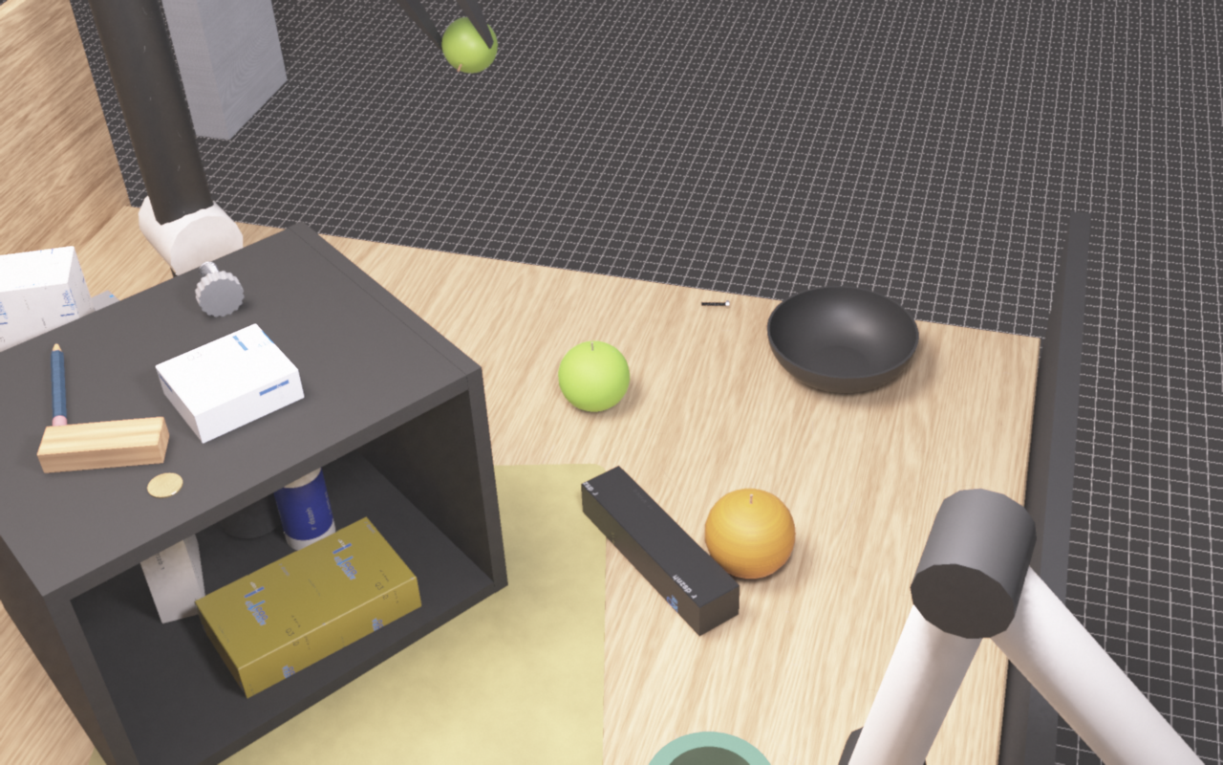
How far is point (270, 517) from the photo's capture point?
1334 mm

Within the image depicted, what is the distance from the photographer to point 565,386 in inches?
57.68

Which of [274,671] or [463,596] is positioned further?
[463,596]

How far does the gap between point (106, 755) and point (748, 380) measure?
74.6cm

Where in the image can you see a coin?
(164, 486)

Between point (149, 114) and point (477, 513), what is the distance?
56.1 cm

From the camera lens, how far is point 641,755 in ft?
3.812

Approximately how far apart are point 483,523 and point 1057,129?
264.0 centimetres

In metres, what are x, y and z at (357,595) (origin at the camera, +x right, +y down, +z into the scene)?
(-0.222, 0.186, 1.232)

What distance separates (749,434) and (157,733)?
0.642m

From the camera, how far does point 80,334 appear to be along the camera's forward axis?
3.912 feet

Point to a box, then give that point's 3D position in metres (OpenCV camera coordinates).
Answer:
(229, 382), at (-0.296, 0.000, 1.088)

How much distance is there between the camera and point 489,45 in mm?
1645

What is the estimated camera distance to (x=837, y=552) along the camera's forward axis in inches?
52.30

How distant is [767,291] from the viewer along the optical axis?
2997 mm

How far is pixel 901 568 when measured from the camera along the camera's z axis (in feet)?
4.298

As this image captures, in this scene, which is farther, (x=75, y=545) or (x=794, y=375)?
(x=794, y=375)

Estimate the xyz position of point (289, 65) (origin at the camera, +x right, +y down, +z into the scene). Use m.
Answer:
(-0.886, -0.873, 3.873)
